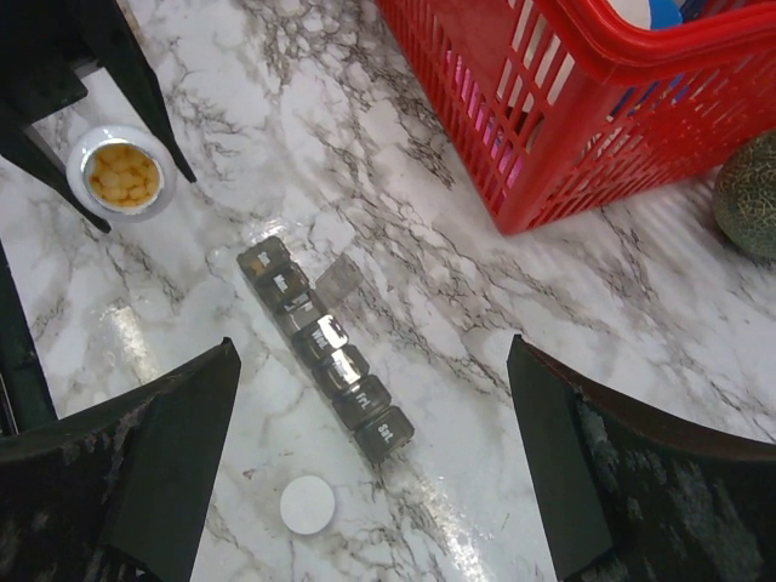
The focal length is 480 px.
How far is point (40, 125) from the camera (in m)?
0.454
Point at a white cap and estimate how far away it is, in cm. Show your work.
Pixel: (308, 496)
Endpoints: (280, 505), (334, 505)
Size in pixels = 334 - 280 = 54 px
True size ~ 3.7 cm
Distance = focal length * true size / size in pixels = 480 * 3.7 / 54 = 32.9 cm
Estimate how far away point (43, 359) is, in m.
0.371
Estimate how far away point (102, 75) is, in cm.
48.1
